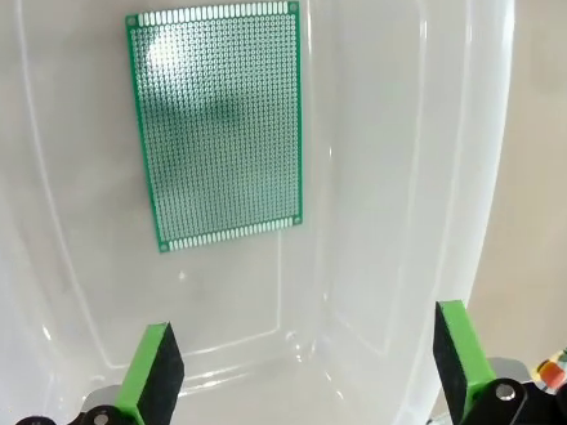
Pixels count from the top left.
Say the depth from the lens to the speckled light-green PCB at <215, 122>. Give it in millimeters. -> Depth: 226 mm.
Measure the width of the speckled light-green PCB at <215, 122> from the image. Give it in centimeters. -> 8.3 cm, roughly.
